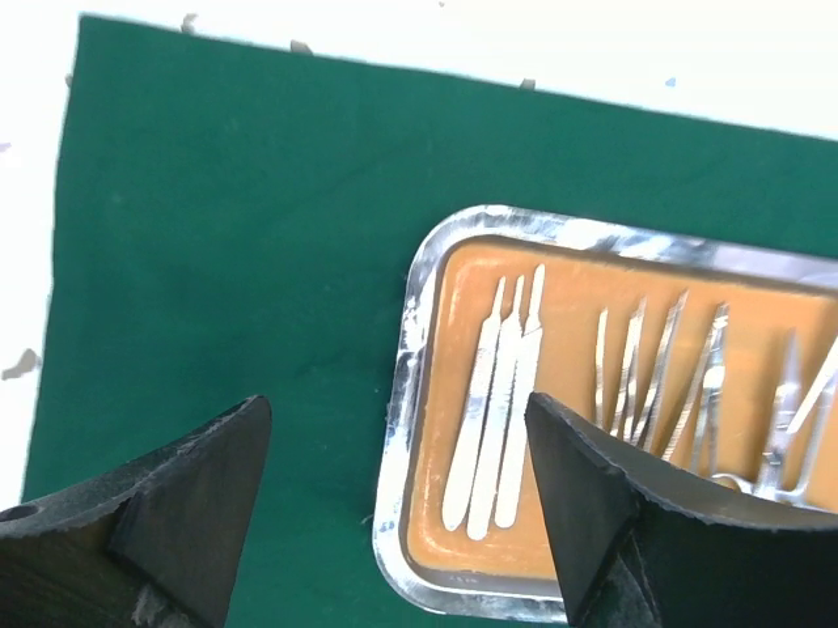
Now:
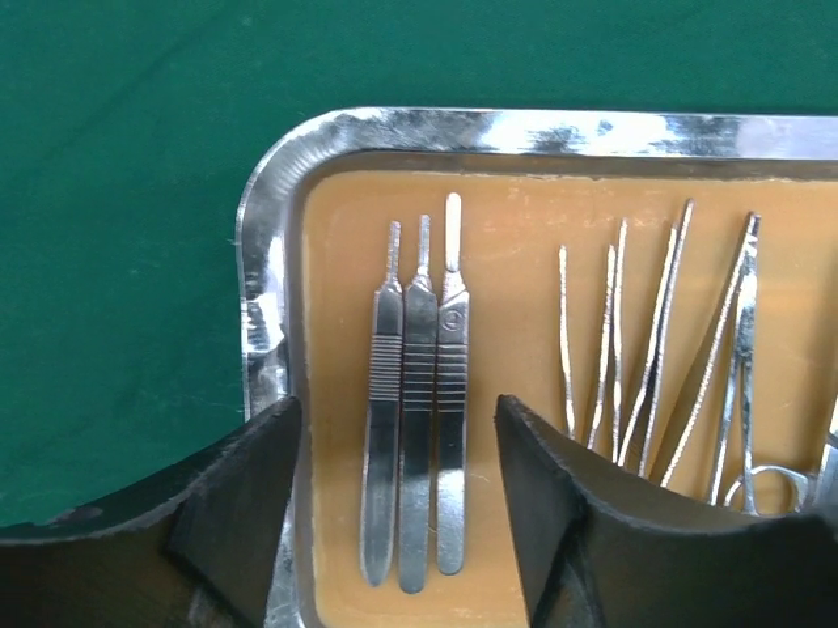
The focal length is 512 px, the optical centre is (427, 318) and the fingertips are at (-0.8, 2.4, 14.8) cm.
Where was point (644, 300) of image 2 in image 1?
[650, 350]
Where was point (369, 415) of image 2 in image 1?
[466, 403]
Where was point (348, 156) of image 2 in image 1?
[482, 235]
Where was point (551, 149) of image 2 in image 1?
[603, 249]
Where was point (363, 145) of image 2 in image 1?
[492, 230]
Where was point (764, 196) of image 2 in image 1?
[728, 295]
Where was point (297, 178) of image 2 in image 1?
[450, 244]
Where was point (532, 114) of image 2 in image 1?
[594, 224]
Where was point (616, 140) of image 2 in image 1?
[642, 249]
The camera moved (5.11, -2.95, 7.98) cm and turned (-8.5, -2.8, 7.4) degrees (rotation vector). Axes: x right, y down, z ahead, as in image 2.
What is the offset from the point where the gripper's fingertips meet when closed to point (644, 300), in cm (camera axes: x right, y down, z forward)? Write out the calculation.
Match in image 1: (650, 350)
Lens distortion: small
Corrected for the turn = (650, 350) rotated by (8.5, 2.8, -7.4) degrees = (679, 242)
Parallax in y = 242 - 300 = -58 px
Pixels from centre = 242 - 318 = -76 px
Depth = (focal length * move down - pixels from centre * move ahead) / parallax = (512 * (-2.95) - (-76) * 7.98) / (-58) = (-1510.4 - (-606.48)) / (-58) = -903.92 / (-58) = 15.6 cm
Right of the camera = (x - centre x) * depth / focal length = (644 - 427) * 15.6 / 512 = 6.6 cm
Down from the camera = (y - centre y) * depth / focal length = (300 - 318) * 15.6 / 512 = -0.5 cm
Offset = (right, down, depth) - fingertips = (6.6, -0.5, 15.6) - (-0.8, 2.4, 14.8) = (7.4, -2.9, 0.8) cm
Would the fingertips close on that exact spot? no
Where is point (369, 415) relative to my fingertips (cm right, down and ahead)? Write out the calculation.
Match in image 1: (466, 403)
Lens distortion: small
Corrected for the turn = (466, 403) rotated by (8.5, 2.8, -7.4) degrees = (496, 319)
Parallax in x = 496 - 369 = 127 px
Pixels from centre = 496 - 427 = 69 px
Depth = (focal length * move right - pixels from centre * move ahead) / parallax = (512 * 5.11 - 69 * 7.98) / 127 = (2616.32 - 550.62) / 127 = 2065.7 / 127 = 16.3 cm
Right of the camera = (x - centre x) * depth / focal length = (369 - 427) * 16.3 / 512 = -1.8 cm
Down from the camera = (y - centre y) * depth / focal length = (415 - 318) * 16.3 / 512 = 3.1 cm
Offset = (right, down, depth) - fingertips = (-1.8, 3.1, 16.3) - (-0.8, 2.4, 14.8) = (-1.0, 0.7, 1.5) cm
Would the fingertips close on that exact spot? maybe
